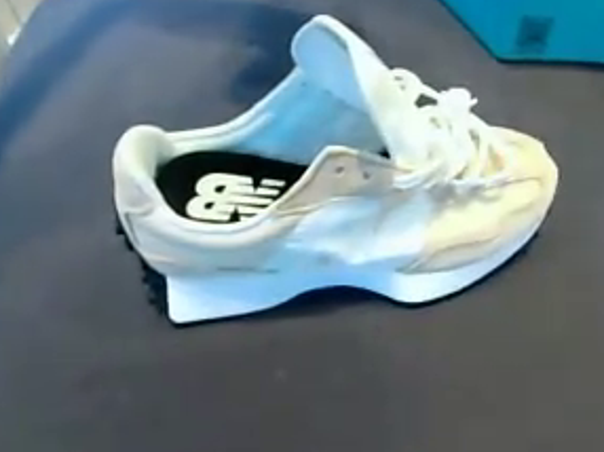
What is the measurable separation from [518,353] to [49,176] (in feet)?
1.41

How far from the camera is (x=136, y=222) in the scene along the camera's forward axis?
225mm

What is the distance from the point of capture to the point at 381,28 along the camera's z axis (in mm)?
480

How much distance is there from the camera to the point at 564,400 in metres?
0.23

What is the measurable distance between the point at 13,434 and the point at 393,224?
29.1 cm

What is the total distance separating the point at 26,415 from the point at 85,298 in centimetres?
9.9

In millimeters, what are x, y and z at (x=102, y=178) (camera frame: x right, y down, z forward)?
(-177, -49, 373)

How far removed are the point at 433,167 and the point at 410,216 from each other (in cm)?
3.3

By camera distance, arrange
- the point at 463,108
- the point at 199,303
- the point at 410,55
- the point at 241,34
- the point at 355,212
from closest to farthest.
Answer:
the point at 355,212
the point at 463,108
the point at 199,303
the point at 410,55
the point at 241,34

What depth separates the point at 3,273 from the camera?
1.063 feet

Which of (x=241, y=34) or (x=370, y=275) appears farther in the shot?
(x=241, y=34)

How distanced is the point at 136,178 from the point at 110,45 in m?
0.43

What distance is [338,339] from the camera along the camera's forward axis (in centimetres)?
26.9

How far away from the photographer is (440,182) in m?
0.23

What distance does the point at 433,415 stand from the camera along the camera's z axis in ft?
0.77

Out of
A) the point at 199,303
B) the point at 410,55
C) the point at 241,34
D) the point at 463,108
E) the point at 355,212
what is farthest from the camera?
the point at 241,34

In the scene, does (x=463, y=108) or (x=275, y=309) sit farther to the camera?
(x=275, y=309)

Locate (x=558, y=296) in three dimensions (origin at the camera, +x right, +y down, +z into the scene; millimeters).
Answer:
(181, 40, 273)

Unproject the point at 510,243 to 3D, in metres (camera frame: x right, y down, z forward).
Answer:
(0.133, 0.006, 0.264)

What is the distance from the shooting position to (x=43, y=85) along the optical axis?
0.50 meters

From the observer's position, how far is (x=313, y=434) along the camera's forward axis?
9.25 inches

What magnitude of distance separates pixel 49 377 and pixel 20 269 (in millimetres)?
112

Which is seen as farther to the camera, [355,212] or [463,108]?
[463,108]
